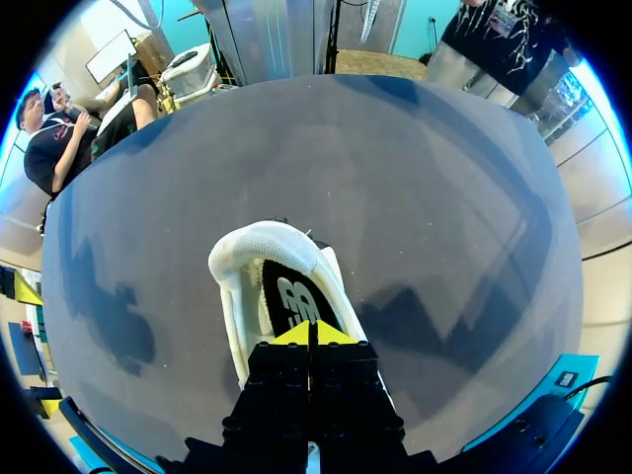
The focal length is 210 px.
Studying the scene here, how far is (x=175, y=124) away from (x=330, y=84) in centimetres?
26.1

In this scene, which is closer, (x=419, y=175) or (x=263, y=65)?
(x=419, y=175)

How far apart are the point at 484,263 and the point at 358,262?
0.561ft

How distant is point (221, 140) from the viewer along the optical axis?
0.773 feet

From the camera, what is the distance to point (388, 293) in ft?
0.634

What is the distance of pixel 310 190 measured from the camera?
0.218 meters

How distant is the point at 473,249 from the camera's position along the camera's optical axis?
203mm

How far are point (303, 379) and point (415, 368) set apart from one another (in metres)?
0.179

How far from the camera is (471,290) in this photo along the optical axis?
0.628 ft

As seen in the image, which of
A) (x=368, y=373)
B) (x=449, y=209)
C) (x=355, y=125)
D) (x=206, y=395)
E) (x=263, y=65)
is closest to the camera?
(x=368, y=373)

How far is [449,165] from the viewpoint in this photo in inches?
8.99

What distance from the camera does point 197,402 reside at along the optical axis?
16.2 cm

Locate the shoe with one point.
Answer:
(259, 255)

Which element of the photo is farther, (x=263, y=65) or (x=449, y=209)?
(x=263, y=65)

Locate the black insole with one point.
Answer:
(294, 297)

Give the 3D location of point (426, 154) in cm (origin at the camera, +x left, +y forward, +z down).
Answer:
(-14.8, 23.1, -11.5)

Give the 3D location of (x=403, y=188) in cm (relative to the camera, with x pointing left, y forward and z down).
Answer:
(-10.2, 21.9, -6.1)

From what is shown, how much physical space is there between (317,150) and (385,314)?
195 millimetres

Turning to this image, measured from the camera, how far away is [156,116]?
2.423 feet
